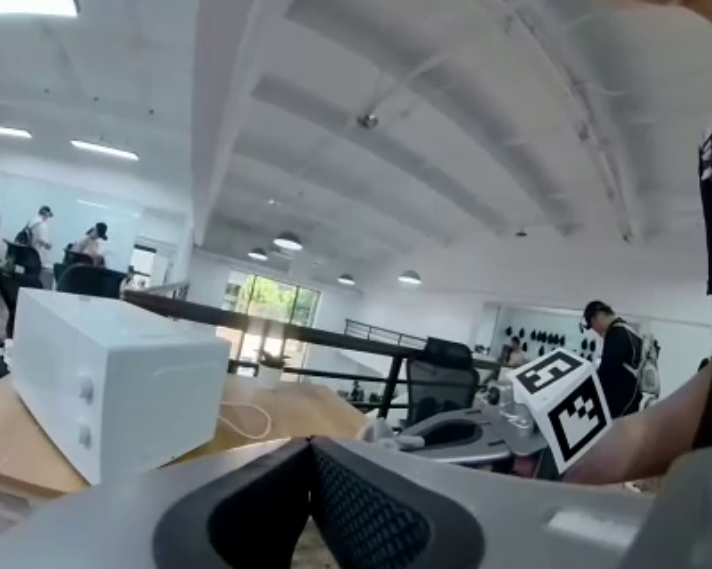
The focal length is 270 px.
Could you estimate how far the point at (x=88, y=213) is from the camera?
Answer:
Around 3398mm
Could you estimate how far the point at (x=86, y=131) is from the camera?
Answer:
Around 3220mm
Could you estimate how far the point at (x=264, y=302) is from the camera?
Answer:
Around 5653mm
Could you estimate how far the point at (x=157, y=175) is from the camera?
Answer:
Around 4174mm
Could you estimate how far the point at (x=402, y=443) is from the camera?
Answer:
Around 215mm
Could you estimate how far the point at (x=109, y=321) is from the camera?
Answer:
Around 370mm
